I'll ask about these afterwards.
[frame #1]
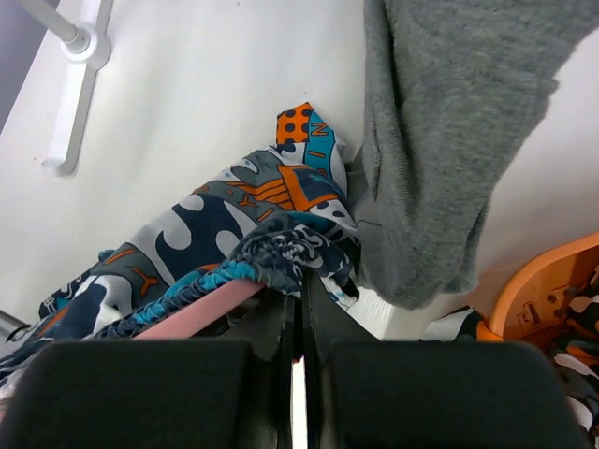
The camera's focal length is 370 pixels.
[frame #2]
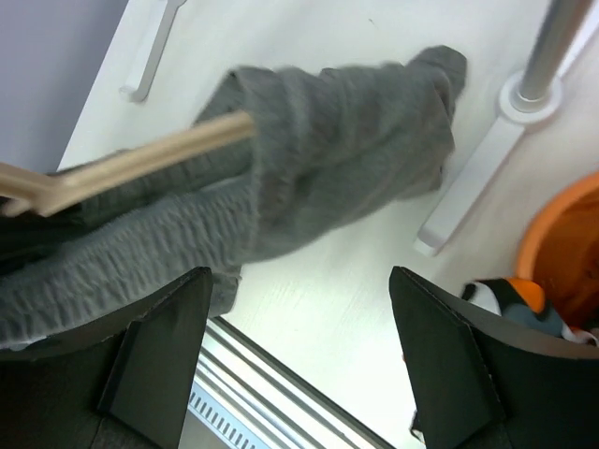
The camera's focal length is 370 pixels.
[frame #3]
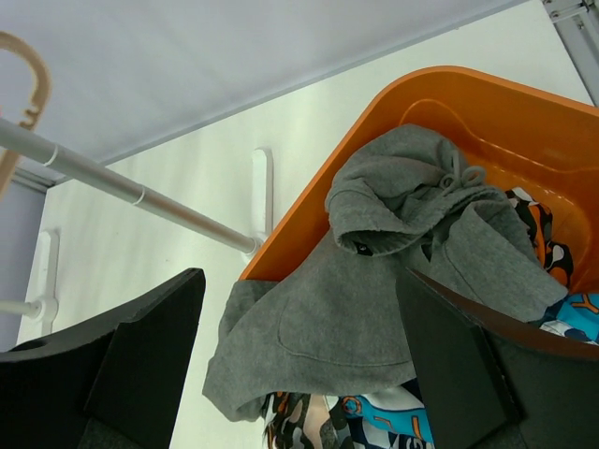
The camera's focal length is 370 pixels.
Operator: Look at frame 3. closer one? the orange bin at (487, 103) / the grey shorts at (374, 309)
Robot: Pretty sure it's the grey shorts.
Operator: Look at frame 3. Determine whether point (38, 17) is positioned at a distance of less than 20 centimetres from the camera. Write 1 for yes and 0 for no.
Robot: 0
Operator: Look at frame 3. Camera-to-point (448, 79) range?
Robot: Somewhere near 39 centimetres.
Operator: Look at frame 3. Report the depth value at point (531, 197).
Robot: Its depth is about 43 centimetres.
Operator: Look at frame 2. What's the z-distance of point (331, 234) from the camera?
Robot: Point (331, 234) sits about 45 centimetres away.
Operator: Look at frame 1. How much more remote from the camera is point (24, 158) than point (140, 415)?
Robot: Looks like 49 centimetres.
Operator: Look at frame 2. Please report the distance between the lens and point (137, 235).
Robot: Roughly 21 centimetres.
